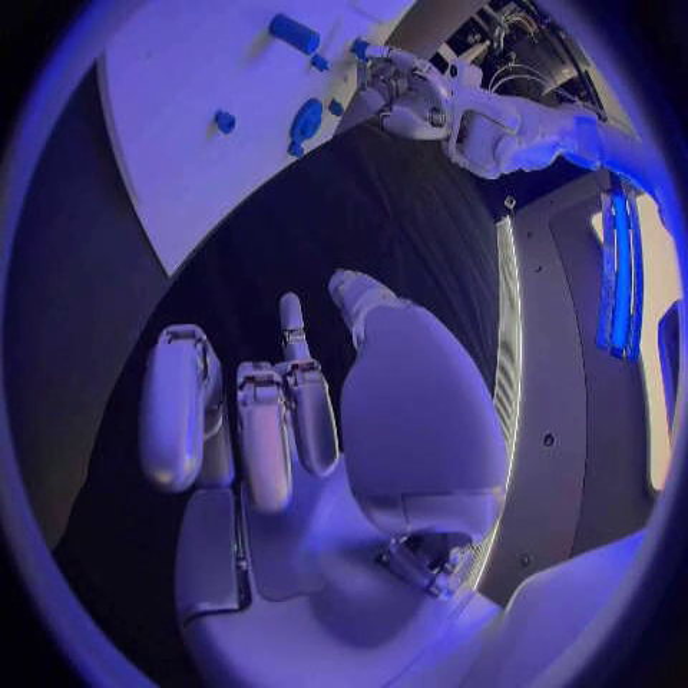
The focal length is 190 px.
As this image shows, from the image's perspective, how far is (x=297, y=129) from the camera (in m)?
0.20

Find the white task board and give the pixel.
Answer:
(171, 145)

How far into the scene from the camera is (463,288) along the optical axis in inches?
50.90

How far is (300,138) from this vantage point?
0.22m
